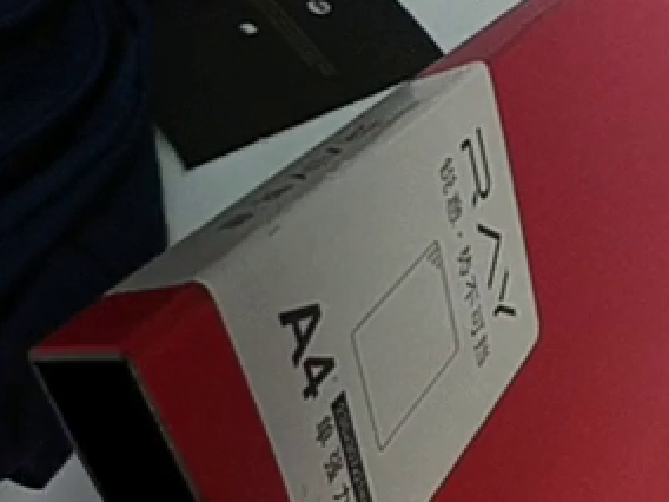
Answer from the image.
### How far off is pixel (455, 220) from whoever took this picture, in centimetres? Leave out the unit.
12.2

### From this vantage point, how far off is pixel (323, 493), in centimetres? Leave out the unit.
9.7

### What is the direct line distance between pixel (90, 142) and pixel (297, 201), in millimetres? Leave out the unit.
172

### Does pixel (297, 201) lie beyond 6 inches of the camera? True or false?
false

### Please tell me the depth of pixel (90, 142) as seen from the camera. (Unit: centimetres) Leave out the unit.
25.0

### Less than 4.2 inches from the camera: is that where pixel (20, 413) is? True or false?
false

